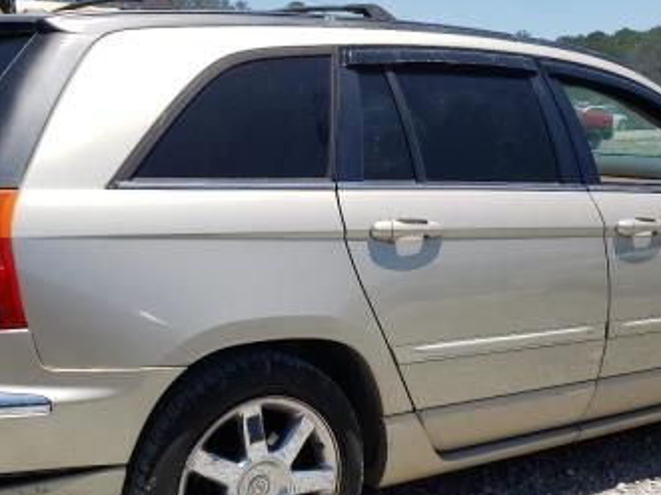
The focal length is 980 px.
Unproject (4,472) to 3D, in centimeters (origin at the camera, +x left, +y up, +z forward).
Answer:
(83, -57, 244)

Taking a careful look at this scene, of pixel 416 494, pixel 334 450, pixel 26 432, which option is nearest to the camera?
pixel 26 432

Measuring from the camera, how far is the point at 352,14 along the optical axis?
3.59 metres

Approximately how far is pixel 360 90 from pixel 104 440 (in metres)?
1.38

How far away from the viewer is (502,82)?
360 centimetres

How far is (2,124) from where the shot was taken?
2.55m

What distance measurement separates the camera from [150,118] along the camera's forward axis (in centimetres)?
270

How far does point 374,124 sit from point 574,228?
0.86 m

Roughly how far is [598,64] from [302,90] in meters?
1.49

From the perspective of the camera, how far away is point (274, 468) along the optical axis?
287cm

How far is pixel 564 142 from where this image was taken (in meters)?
3.67

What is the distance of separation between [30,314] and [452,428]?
1525 mm

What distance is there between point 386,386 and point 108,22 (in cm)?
136

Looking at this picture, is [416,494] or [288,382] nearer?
[288,382]

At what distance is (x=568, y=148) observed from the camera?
3.67 m

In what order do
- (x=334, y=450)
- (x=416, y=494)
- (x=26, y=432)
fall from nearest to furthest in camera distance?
(x=26, y=432) → (x=334, y=450) → (x=416, y=494)

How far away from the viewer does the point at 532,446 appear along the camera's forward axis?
356 centimetres

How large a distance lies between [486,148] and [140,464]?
1.63 meters

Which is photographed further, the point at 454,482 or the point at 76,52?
the point at 454,482

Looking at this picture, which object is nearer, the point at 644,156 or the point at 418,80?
the point at 418,80

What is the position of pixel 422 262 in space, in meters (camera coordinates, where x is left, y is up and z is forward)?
(-0.29, -0.05, 3.09)

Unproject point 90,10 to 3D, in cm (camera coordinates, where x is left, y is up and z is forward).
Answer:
(72, 70, 298)

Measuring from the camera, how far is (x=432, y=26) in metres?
3.56
